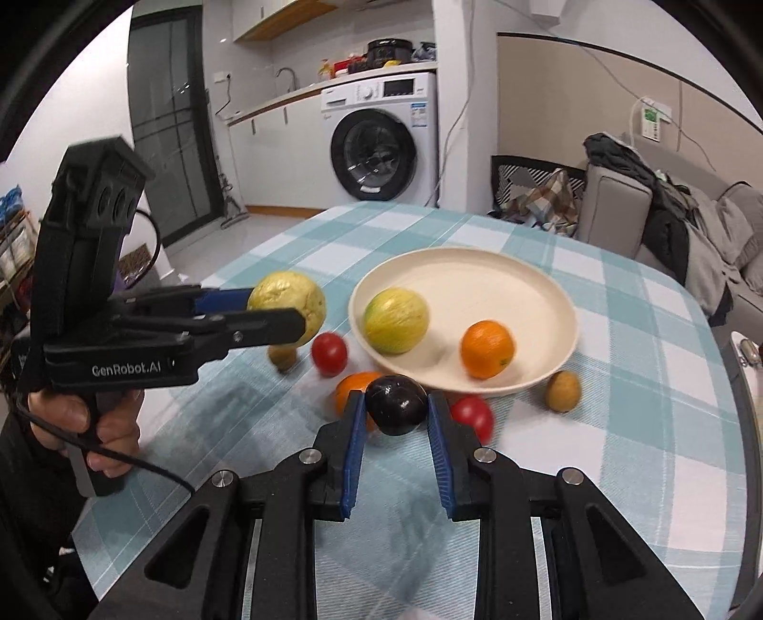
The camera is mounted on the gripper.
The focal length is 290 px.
Side to side, the width of the orange is about 3.9 cm.
Looking at the orange and the dark plum, what sits nearer the lens is the dark plum.
